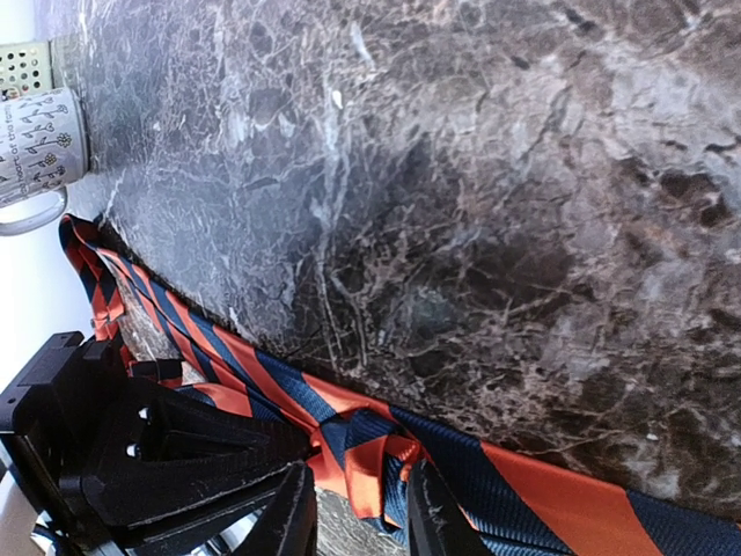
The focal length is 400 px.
To be level with the white patterned mug, the gripper must still advance 184 mm.
The gap between the jaw tips and the fabric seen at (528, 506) is about 43 mm.
Before approaching the white patterned mug, the arm must first move 243 mm to the left and 94 mm up.
